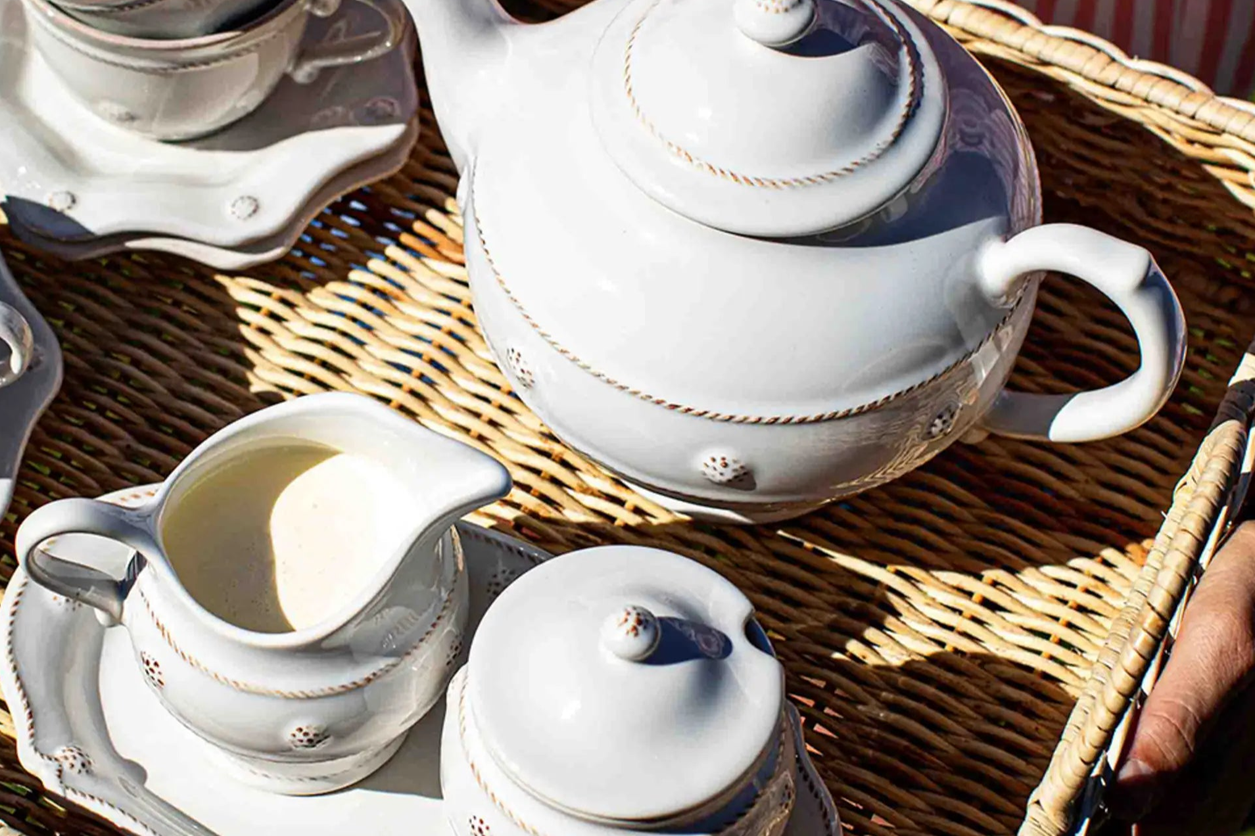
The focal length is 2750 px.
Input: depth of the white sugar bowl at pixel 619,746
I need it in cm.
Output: 71
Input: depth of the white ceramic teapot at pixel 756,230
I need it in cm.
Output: 74
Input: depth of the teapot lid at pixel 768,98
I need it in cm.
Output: 73
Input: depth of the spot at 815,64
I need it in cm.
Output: 73
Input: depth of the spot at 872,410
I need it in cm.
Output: 77
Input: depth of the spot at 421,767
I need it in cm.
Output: 82
